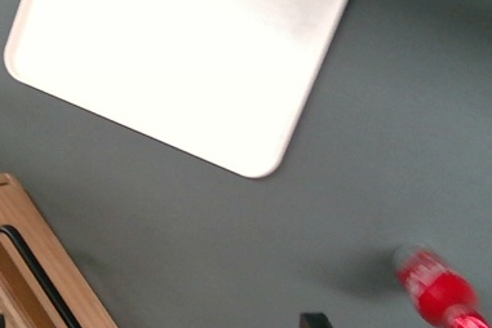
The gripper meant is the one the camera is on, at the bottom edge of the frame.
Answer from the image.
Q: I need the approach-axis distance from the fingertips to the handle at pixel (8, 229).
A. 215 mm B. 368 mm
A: B
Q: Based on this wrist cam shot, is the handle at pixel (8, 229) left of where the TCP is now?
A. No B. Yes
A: B
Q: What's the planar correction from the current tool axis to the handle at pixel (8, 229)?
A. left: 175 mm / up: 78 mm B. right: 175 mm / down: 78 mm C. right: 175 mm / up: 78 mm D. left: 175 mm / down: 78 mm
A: D
